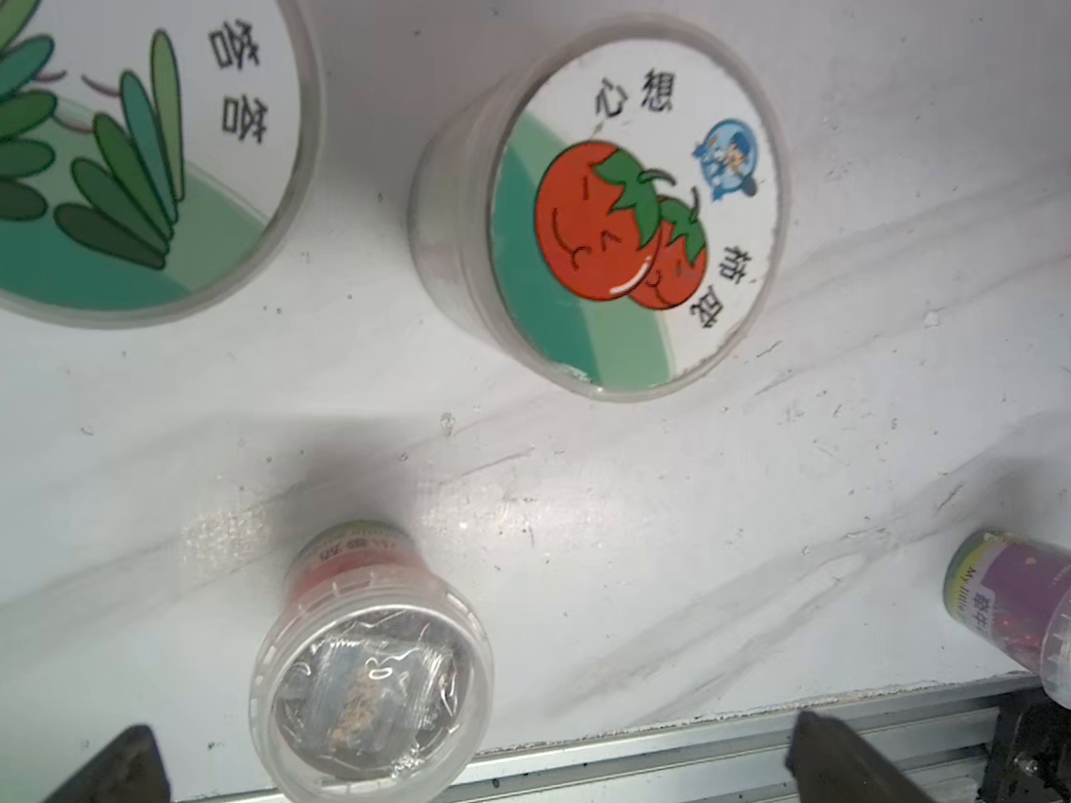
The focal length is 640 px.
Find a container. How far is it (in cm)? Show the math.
Position in the image: (602, 185)
Opposite edges: (527, 68), (698, 376)
Apparent span = sqrt((698 - 527)**2 + (376 - 68)**2) = 352 px
Real span ~ 8.0 cm
Depth = focal length * real span / apparent span = 640 * 8.0 / 352 = 14.5 cm
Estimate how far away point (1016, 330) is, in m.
0.315
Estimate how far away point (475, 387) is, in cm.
23.9
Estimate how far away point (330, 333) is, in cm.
21.8
